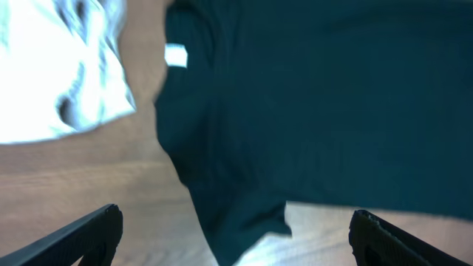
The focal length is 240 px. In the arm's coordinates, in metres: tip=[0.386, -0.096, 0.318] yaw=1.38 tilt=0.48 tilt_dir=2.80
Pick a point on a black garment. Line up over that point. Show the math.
Black garment: at (314, 108)
Where the gripper would land: (221, 155)
Offset right in the image: about 0.166 m
Offset up in the image: about 0.085 m
Image right, in the arm's axes = (cos(yaw), sin(yaw)) = (cos(1.38), sin(1.38)) = (0.190, 0.982)
Image up, in the arm's axes = (-sin(yaw), cos(yaw)) = (-0.982, 0.190)
Move = offset right * image right + offset up * image up = 0.166 * (0.190, 0.982) + 0.085 * (-0.982, 0.190) = (-0.052, 0.179) m
Target = tip + move = (0.386, -0.096) + (-0.052, 0.179) = (0.334, 0.083) m
Length of the move = sqrt((-0.052)^2 + 0.179^2) = 0.186 m
Lined up before the move (within 0.02 m)? 0.186 >= 0.02, so no
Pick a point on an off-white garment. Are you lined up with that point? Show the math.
Off-white garment: at (64, 89)
Where the gripper would land: (221, 155)
Offset right in the image: about -0.246 m
Offset up in the image: about 0.103 m
Image right, in the arm's axes = (cos(yaw), sin(yaw)) = (cos(1.38), sin(1.38)) = (0.190, 0.982)
Image up, in the arm's axes = (-sin(yaw), cos(yaw)) = (-0.982, 0.190)
Move = offset right * image right + offset up * image up = -0.246 * (0.190, 0.982) + 0.103 * (-0.982, 0.190) = (-0.148, -0.222) m
Target = tip + move = (0.386, -0.096) + (-0.148, -0.222) = (0.238, -0.318) m
Length of the move = sqrt((-0.148)^2 + (-0.222)^2) = 0.267 m
Lined up (within 0.02 m)? 0.267 >= 0.02, so no
